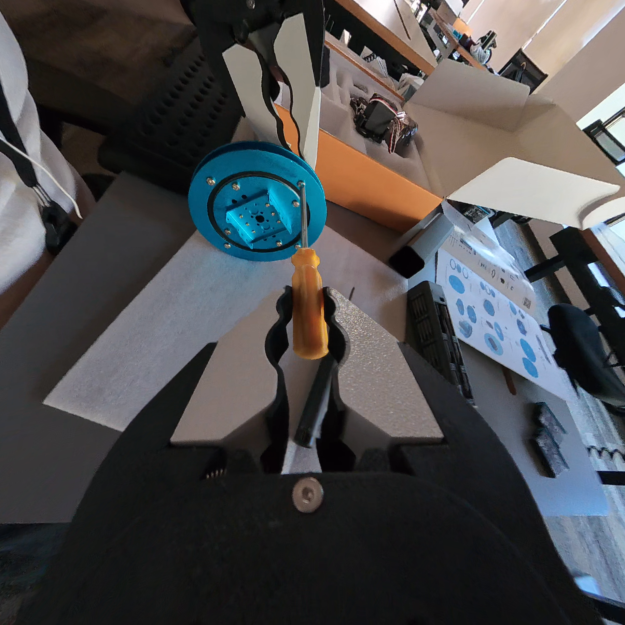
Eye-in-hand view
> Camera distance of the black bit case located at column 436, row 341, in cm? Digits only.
33.0
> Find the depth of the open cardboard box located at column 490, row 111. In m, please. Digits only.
0.593
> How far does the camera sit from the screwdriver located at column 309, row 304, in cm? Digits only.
13.5
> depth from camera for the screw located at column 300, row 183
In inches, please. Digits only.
8.2
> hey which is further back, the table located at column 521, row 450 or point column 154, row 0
table located at column 521, row 450
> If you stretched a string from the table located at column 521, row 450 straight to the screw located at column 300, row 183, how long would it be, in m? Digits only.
0.448
